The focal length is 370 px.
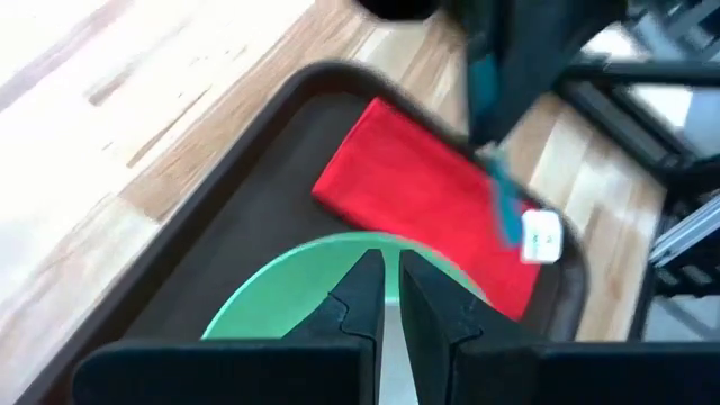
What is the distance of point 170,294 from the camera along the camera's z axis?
26.3 cm

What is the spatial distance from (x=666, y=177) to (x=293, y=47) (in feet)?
1.581

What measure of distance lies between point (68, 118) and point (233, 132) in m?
0.117

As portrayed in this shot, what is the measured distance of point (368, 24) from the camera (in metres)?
0.380

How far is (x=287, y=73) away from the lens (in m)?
0.336

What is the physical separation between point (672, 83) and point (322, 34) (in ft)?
1.171

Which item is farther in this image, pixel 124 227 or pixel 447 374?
pixel 124 227

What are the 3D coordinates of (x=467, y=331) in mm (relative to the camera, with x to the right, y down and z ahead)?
(18, 21, 62)

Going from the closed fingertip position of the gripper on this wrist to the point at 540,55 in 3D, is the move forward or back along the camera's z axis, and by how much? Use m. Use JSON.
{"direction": "forward", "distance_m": 0.019}

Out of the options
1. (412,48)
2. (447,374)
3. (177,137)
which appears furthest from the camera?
(412,48)

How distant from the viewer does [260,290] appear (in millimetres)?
256

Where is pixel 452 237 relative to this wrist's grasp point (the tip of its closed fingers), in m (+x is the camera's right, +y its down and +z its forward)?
(0.075, 0.012, 0.237)

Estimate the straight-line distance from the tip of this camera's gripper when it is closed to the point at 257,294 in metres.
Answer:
0.173

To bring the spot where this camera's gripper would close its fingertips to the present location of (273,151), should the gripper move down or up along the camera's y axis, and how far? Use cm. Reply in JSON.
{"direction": "up", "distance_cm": 6.5}

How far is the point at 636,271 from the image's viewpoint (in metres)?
0.426

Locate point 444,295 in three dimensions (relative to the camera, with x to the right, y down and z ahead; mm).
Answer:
(17, 19, 76)

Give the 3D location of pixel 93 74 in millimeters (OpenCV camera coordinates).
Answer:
(-210, -102, 282)

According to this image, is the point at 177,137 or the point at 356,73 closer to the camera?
the point at 177,137

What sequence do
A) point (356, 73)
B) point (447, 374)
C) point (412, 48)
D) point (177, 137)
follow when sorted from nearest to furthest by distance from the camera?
point (447, 374) → point (177, 137) → point (356, 73) → point (412, 48)

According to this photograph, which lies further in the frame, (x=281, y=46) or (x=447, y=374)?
(x=281, y=46)

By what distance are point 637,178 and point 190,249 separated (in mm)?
522

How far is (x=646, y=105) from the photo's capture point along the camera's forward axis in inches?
18.29

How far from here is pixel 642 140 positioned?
456 mm

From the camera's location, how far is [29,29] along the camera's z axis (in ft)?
0.900

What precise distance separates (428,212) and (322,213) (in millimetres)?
100

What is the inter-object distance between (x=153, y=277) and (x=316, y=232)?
124 mm

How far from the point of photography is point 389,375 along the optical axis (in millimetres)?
289
